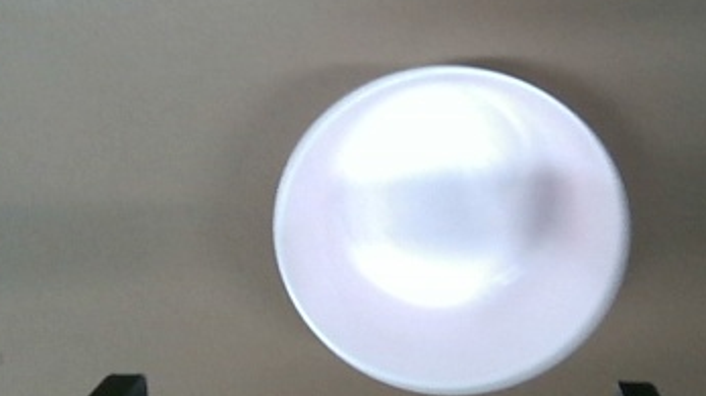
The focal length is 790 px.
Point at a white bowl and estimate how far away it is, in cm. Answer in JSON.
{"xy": [450, 226], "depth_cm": 30.6}
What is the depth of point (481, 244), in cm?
30.7
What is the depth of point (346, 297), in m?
0.294
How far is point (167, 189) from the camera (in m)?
0.303
